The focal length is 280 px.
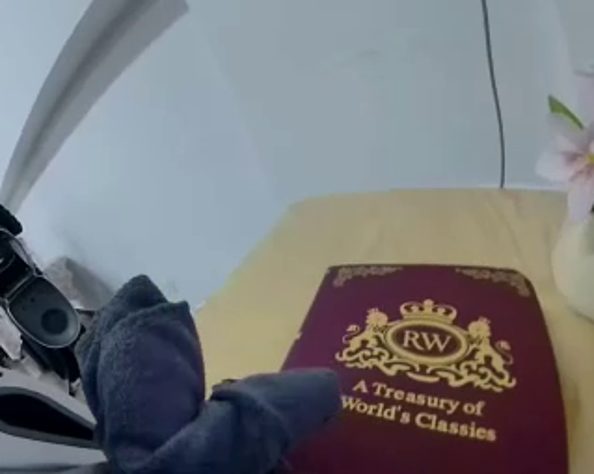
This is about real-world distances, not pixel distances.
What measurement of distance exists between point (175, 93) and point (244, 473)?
98.9 centimetres

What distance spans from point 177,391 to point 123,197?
134.1 cm

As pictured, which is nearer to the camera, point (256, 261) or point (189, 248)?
point (256, 261)

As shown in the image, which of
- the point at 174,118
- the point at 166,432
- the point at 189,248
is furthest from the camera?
the point at 189,248

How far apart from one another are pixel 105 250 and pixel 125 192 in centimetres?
57.1

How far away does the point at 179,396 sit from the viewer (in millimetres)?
76

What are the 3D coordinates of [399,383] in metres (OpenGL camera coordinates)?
(0.058, -0.071, -0.140)

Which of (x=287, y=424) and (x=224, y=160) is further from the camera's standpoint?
(x=224, y=160)

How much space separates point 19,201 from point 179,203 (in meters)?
1.923

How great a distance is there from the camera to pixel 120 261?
1457 mm

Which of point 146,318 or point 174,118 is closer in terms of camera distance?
point 146,318

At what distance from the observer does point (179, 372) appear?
0.268 feet

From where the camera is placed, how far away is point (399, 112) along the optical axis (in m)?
0.604

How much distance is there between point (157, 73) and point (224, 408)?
1.029 metres

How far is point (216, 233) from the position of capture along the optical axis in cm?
102.6

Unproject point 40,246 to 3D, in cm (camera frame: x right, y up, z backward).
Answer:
(-232.6, 7.5, -194.4)

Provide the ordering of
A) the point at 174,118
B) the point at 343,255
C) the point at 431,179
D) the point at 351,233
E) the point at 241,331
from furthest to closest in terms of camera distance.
the point at 174,118 → the point at 431,179 → the point at 351,233 → the point at 343,255 → the point at 241,331

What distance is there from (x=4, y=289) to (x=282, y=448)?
1.745 meters

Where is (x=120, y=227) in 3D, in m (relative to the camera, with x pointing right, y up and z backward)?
(-0.890, 0.094, -1.294)

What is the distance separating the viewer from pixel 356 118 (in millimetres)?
645

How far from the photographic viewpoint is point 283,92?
0.675 metres

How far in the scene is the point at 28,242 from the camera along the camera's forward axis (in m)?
2.048

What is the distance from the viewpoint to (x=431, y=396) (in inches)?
5.10
